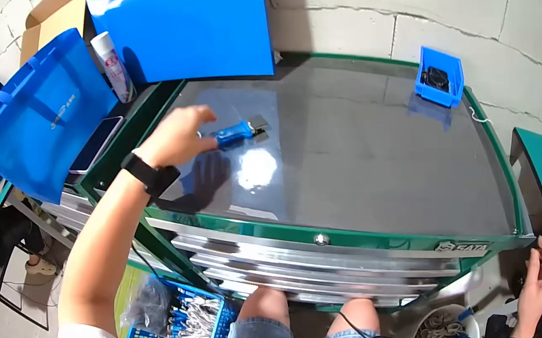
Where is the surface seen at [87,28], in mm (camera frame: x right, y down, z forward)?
(-478, -375, 473)

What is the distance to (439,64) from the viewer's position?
1.561 feet

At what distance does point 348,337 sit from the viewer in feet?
1.62

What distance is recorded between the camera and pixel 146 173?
0.27 metres

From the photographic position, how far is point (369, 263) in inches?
16.52

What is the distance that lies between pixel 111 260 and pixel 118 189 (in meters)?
0.08

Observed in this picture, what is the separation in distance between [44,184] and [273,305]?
2.015ft

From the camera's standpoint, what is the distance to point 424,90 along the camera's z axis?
448 millimetres

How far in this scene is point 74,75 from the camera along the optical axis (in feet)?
1.40

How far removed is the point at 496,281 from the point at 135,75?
180.2 centimetres

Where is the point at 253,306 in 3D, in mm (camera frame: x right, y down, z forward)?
(-43, 354, 594)

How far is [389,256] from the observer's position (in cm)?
41.0

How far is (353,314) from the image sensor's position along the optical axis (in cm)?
54.3

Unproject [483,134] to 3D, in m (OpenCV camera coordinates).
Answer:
(0.423, -0.070, 0.379)

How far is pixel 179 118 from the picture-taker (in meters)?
0.32
